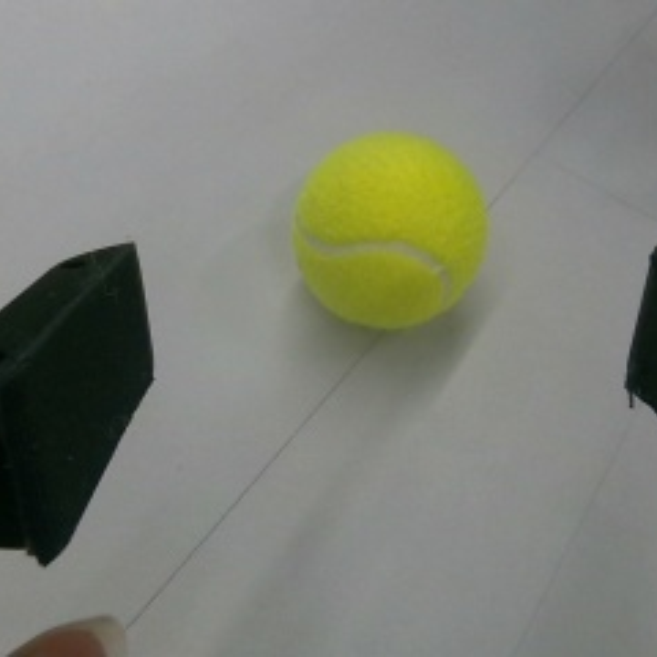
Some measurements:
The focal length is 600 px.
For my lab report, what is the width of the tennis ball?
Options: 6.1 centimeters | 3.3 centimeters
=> 6.1 centimeters
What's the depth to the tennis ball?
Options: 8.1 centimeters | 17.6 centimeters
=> 17.6 centimeters
